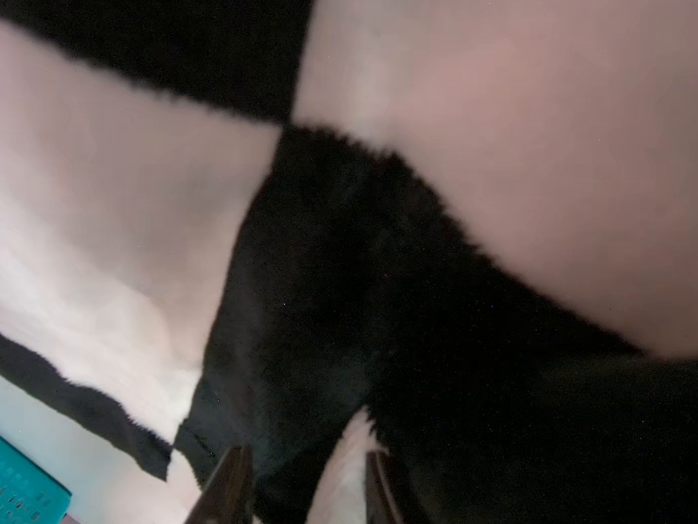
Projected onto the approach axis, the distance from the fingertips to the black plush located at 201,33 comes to 1.3 centimeters.
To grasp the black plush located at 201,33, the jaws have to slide left.
